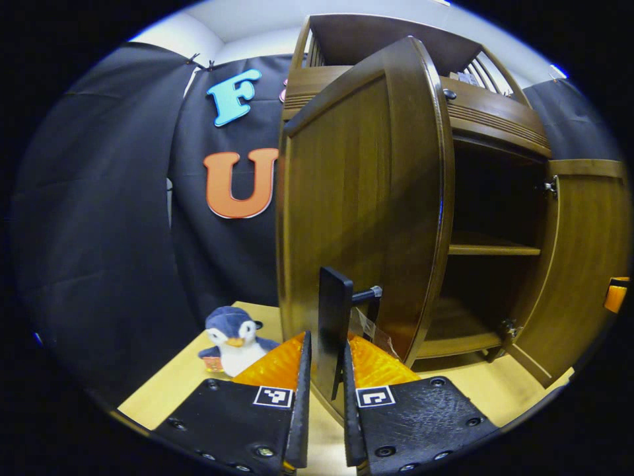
> Give the depth of the point at column 477, row 319 relative to the camera. Tell me briefly.
Roughly 42.3 centimetres from the viewpoint.
> depth of the point at column 260, row 277
Tell me briefly.
78.5 centimetres or so.
> What's the straight distance from the point at column 387, row 186 over to the point at column 477, row 319? Answer in a sentence.
It comes to 57.7 centimetres.
> Quick one: the point at column 387, row 186 nearer the lens than the point at column 293, row 359? Reply YES or NO.
NO.
> distance camera the point at column 285, row 370
Tell me briefly.
Roughly 8.5 centimetres from the viewpoint.
> By how much does the camera's distance to the point at column 381, row 157 exceed its distance to the point at column 428, row 155? Answer in a sentence.
Depth difference is 3.5 centimetres.
> So how far is the point at column 381, row 157 from the point at column 293, row 359? Tell me briefly.
Around 15.7 centimetres.
> How far is the point at column 260, row 277 located from the point at column 285, row 370? Tell me briefly.
Close to 73.5 centimetres.
